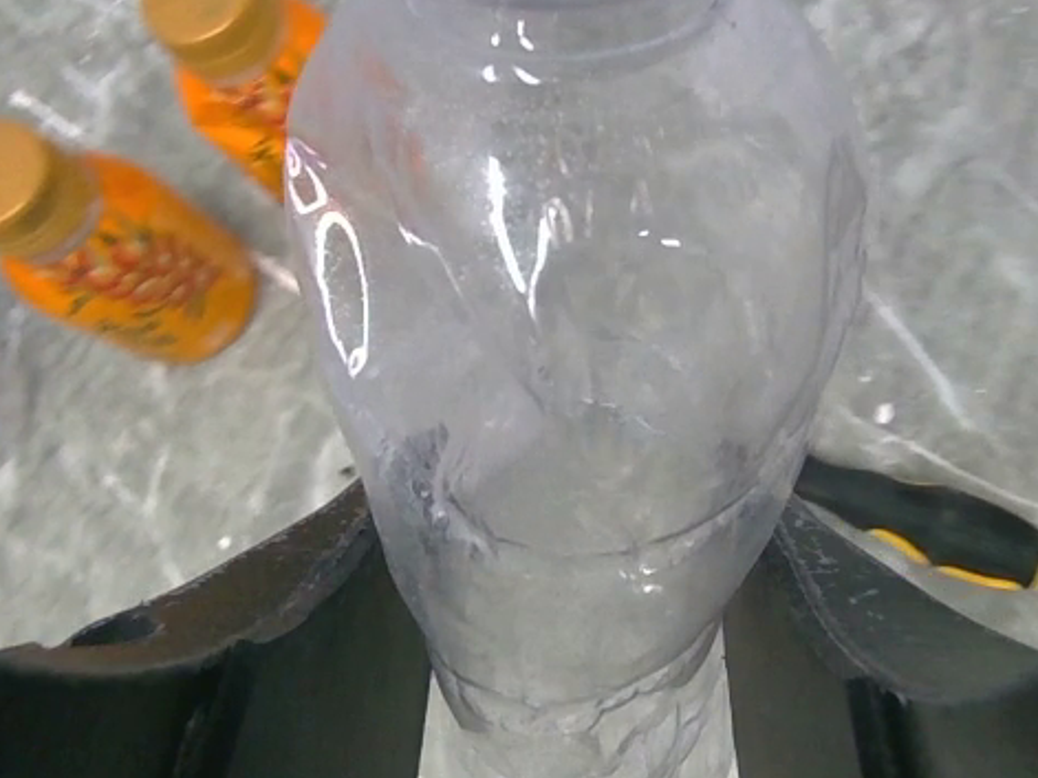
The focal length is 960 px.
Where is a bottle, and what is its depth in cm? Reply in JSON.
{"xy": [115, 256], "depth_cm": 32.0}
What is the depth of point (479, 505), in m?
0.082
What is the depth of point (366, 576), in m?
0.098
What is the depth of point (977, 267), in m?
0.380
